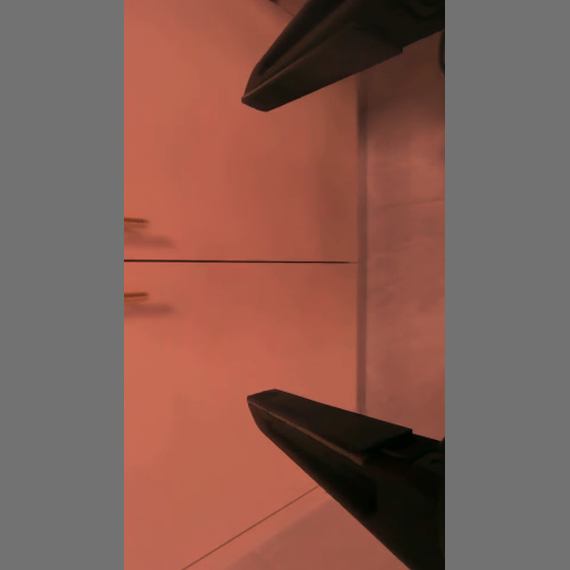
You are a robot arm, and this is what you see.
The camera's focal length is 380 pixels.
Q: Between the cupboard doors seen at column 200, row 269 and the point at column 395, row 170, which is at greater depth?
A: The point at column 395, row 170
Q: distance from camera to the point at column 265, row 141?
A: 54 cm
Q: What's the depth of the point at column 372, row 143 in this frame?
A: 80 cm
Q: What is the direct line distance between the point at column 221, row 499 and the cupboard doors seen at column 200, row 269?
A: 30 cm
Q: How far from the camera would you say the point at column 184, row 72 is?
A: 45 cm
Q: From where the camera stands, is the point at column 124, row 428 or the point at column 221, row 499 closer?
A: The point at column 124, row 428
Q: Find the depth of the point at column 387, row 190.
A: 78 cm
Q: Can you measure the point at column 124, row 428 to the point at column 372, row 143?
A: 70 cm
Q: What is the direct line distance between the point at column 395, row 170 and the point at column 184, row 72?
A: 47 cm
